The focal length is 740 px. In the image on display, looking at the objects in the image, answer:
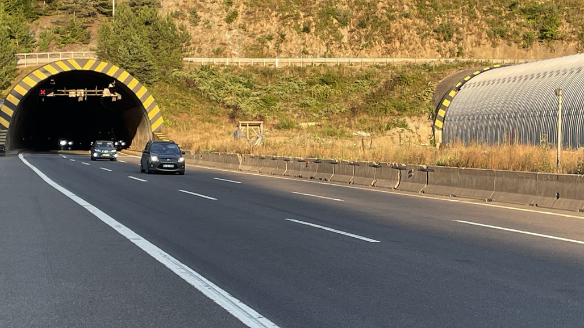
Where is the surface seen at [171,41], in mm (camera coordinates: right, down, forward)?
(-12660, -12844, 77838)

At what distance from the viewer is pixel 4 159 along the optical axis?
48.2 m

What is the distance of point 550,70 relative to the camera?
37.9m

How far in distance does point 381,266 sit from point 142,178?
67.0ft

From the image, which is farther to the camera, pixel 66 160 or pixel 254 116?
pixel 254 116

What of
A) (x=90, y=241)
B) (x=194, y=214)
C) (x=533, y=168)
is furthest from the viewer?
(x=533, y=168)

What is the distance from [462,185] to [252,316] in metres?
15.4

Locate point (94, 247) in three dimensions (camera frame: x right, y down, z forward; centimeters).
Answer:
(-296, 124, 1117)

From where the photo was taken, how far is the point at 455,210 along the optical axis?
17281 mm

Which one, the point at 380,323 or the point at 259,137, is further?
the point at 259,137

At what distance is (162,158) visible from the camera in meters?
32.2

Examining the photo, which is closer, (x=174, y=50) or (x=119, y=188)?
(x=119, y=188)

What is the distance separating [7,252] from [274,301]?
5031mm

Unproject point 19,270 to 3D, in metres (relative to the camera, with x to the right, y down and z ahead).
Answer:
(-3.39, 1.32, 9.32)

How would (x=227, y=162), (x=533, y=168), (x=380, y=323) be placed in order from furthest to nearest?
(x=227, y=162), (x=533, y=168), (x=380, y=323)

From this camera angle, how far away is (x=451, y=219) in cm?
1533

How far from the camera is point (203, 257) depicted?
10.2 metres

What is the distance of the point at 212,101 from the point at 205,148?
2269 centimetres

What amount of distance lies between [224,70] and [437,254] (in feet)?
225

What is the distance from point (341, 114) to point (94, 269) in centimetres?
5965

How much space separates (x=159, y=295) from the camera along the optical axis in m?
7.83

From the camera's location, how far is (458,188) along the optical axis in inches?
846

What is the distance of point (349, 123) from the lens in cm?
6450
